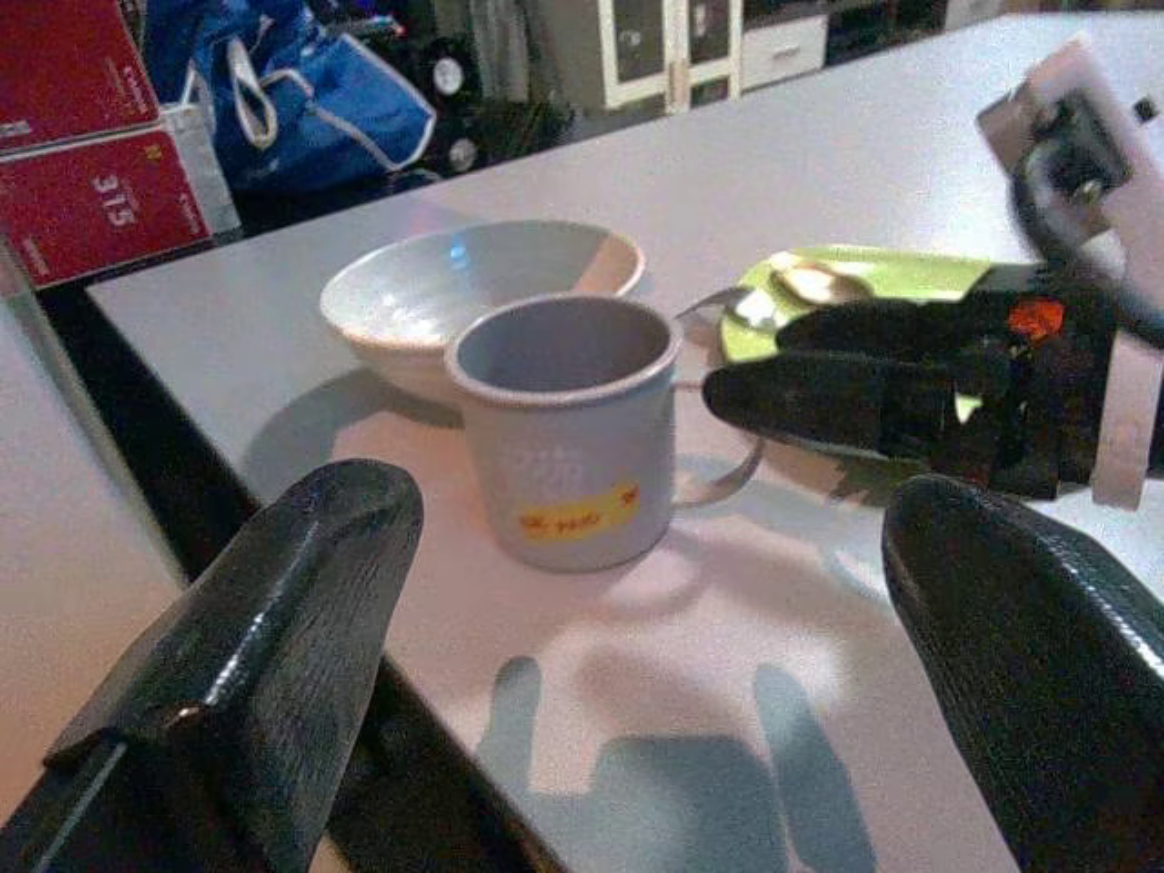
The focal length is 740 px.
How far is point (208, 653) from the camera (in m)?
0.061
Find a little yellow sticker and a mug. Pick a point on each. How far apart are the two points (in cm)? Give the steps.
Little yellow sticker: at (579, 519), depth ≈ 25.2 cm
Mug: at (571, 481), depth ≈ 24.3 cm
Difference in the image plane ≈ 1.4 cm
Depth difference = 25.2 - 24.3 = 0.9 cm
Straight-line distance = √(difference in the image plane² + depth difference²) = √(1.4² + 0.9²) = 1.7 cm
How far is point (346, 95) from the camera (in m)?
0.774
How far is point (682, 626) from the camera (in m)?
0.238
